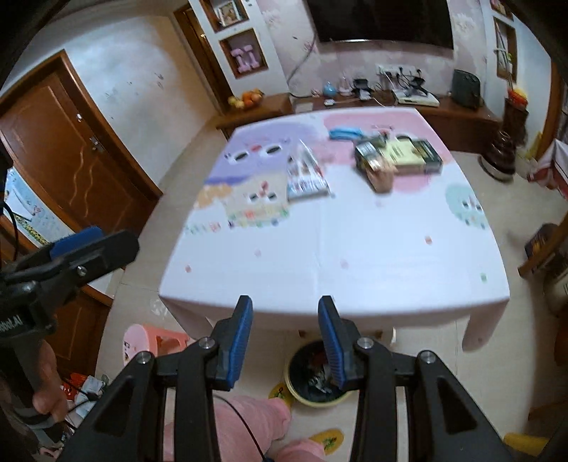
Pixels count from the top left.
Tell me the distance from the viewpoint to the point at <209, 143>.
Options: 3476 mm | 2307 mm | 5236 mm | 7889 mm
Answer: 2307 mm
closer to camera: the point at <418, 189> or the point at <258, 73>?
Options: the point at <258, 73> | the point at <418, 189>
Answer: the point at <418, 189>
Is it the point at <273, 118> or the point at <326, 290> that's farther from the camera?
Options: the point at <326, 290> | the point at <273, 118>
Answer: the point at <273, 118>
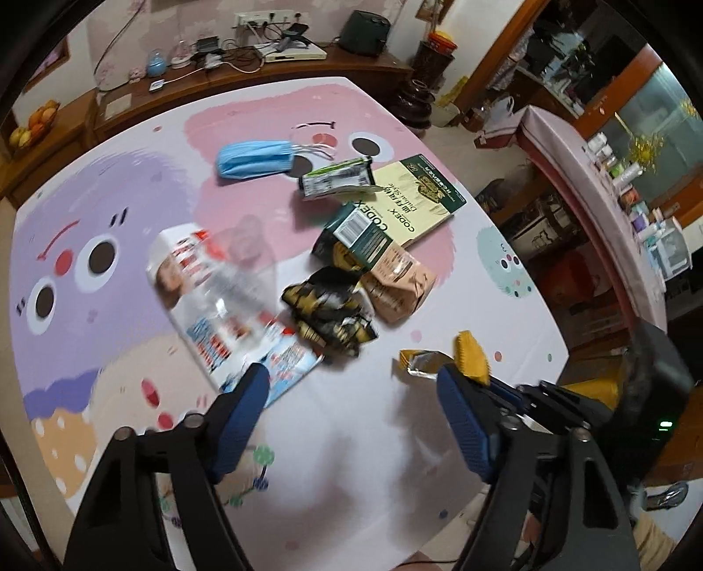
Tell me the distance from the viewpoint to the point at <429, 239>.
Options: 300 mm | 155 mm
Answer: 300 mm
closer to camera: the point at <463, 239> or the point at <301, 294>?
Options: the point at <463, 239> | the point at <301, 294>
Answer: the point at <301, 294>
